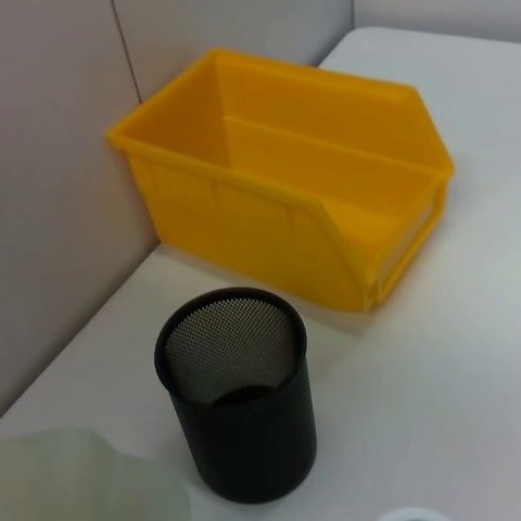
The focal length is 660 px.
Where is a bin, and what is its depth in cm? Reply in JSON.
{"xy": [297, 176], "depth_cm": 58.3}
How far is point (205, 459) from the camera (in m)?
0.375
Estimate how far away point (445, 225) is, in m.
0.541
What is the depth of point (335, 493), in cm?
39.3
